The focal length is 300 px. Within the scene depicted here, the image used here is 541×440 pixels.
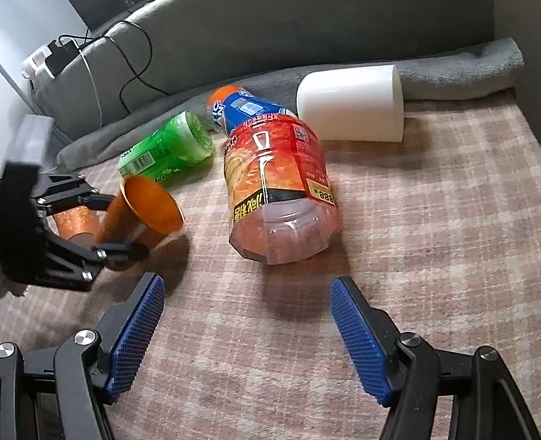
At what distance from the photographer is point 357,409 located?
15.7 centimetres

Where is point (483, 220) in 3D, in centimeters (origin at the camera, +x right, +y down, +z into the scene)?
(17.3, 0.3, 19.3)

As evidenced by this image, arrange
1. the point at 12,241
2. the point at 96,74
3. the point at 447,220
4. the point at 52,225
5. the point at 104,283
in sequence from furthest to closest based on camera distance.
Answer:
the point at 52,225, the point at 96,74, the point at 104,283, the point at 447,220, the point at 12,241

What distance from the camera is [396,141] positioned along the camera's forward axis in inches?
10.18

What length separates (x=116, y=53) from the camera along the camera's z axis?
367mm

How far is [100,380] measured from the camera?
62 millimetres

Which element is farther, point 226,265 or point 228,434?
point 226,265

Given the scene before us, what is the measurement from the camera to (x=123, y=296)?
288mm

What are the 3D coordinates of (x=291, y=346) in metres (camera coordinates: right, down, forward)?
(0.016, 0.092, 0.200)

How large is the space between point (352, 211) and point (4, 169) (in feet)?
0.885

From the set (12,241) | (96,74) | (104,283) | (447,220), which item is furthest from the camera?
(96,74)

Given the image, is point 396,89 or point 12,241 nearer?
point 12,241

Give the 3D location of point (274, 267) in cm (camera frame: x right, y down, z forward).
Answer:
(0.4, 4.0, 24.7)

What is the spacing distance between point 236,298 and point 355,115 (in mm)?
192

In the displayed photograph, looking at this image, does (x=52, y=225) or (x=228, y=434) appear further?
(x=52, y=225)

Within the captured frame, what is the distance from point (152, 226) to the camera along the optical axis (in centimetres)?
24.6

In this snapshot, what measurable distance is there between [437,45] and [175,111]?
0.379 metres

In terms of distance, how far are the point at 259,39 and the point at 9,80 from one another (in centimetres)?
61.8

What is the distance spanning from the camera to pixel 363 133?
0.864 feet

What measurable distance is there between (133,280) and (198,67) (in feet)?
1.005

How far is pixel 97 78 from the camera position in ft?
1.357

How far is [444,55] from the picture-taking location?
27.5cm

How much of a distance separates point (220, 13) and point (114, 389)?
1.287 feet
